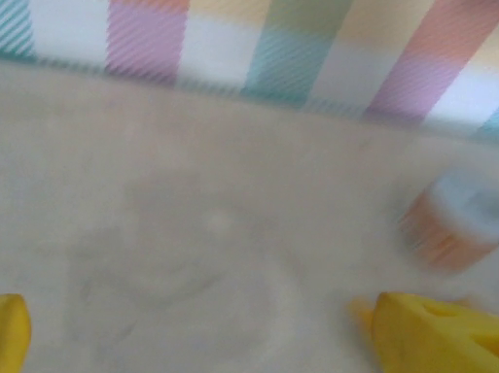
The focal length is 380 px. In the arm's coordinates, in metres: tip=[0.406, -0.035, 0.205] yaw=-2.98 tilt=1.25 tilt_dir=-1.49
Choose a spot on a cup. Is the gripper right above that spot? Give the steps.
Cup: pixel (460, 222)
Going straight down, the gripper lands: below the picture
Error right in the picture ~ 0.245 m
Error up in the picture ~ 0.146 m
Picture right, in the arm's axes = (cos(yaw), sin(yaw)) = (cos(-2.98), sin(-2.98)) = (-0.987, -0.161)
Picture up, in the arm's axes = (-sin(yaw), cos(yaw)) = (0.161, -0.987)
Move = error right * picture right + error up * picture up = 0.245 * (-0.987, -0.161) + 0.146 * (0.161, -0.987) = (-0.218, -0.184) m
Goal = tip + move = (0.406, -0.035) + (-0.218, -0.184) = (0.188, -0.219) m
Distance to move = sqrt((-0.218)**2 + (-0.184)**2) = 0.285 m
Lined up (within 0.02 m)? 0.285 >= 0.02, so no
